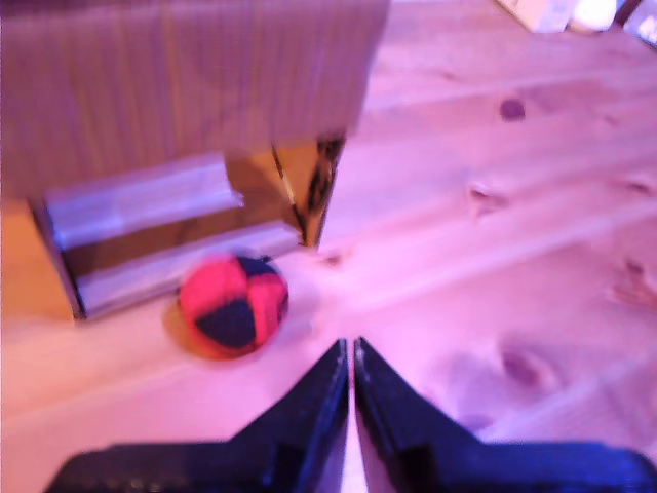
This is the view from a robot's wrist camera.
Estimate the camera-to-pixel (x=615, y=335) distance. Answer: 0.316 m from the camera.
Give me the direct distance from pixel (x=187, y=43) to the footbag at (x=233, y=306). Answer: Just about 0.130 m.
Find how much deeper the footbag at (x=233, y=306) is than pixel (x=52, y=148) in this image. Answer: 0.084 m.
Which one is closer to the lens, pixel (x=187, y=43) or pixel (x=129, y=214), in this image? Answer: I'd say pixel (x=187, y=43).
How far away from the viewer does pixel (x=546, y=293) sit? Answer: Looks like 0.327 m.
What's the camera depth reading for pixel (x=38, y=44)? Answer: Somewhere near 0.128 m.
